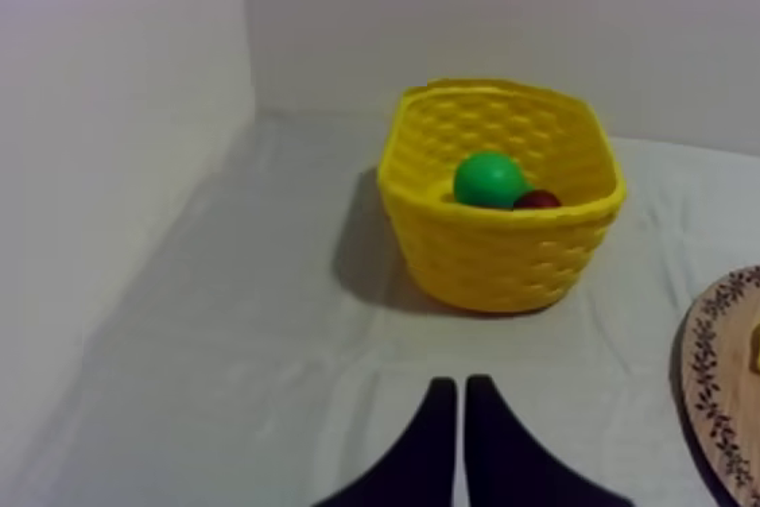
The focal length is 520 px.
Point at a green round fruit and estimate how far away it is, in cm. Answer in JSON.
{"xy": [491, 180], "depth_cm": 44.4}
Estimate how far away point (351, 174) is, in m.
0.571
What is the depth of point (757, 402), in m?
0.326
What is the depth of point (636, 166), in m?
0.588
